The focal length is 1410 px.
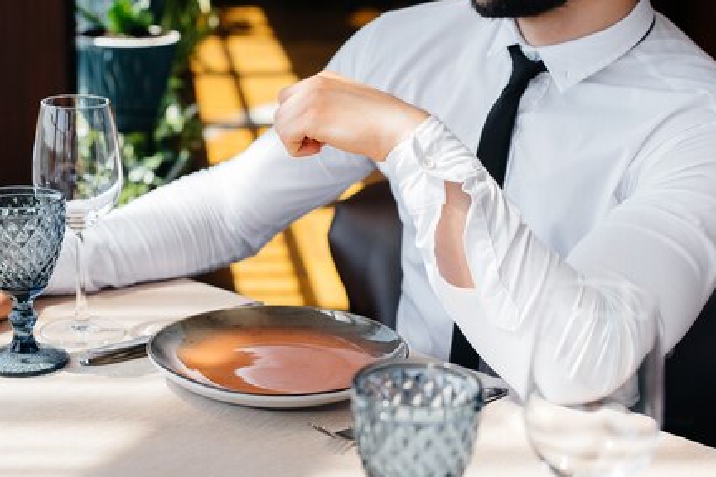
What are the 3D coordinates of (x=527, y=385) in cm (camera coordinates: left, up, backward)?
(-12, -10, -97)

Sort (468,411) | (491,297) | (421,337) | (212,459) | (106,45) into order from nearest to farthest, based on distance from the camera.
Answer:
1. (468,411)
2. (212,459)
3. (491,297)
4. (421,337)
5. (106,45)

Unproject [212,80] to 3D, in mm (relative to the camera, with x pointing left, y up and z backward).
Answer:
(690, 754, -6715)

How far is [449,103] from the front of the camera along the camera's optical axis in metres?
2.00

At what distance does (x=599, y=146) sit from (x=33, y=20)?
3.22 ft

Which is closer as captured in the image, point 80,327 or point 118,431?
point 118,431

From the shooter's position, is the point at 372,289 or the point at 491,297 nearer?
the point at 491,297

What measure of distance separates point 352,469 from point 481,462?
116 millimetres

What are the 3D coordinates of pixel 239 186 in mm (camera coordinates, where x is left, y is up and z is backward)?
(165, 73, -1969)

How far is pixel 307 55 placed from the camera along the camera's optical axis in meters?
7.34

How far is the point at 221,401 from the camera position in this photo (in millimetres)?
1348

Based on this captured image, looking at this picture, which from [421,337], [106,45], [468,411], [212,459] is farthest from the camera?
[106,45]

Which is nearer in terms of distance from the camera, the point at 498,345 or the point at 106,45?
the point at 498,345

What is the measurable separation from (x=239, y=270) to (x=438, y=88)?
2293 mm

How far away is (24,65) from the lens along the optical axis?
7.53ft

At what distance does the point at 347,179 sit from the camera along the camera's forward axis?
2059 mm

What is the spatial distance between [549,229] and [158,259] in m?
0.52

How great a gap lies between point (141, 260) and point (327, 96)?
1.23ft

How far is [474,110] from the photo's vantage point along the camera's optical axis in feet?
6.50

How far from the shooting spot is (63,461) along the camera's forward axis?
4.00 feet

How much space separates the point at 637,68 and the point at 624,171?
15 cm

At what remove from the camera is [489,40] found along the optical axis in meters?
2.00

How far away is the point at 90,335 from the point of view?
1517mm
